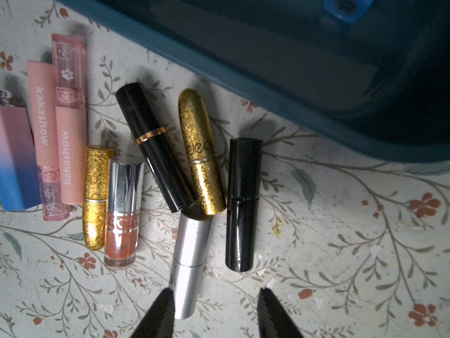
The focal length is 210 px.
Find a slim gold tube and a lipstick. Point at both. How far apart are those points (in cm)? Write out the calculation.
Slim gold tube: pixel (198, 137), depth ≈ 12.4 cm
Lipstick: pixel (146, 128), depth ≈ 12.7 cm
Gap across the image ≈ 3.2 cm
Depth gap = 12.7 - 12.4 = 0.3 cm
Distance = √(gap across the image² + depth gap²) = √(3.2² + 0.3²) = 3.2 cm
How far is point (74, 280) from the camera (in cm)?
18.4
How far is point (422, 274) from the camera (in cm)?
14.0
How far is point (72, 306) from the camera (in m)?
0.19
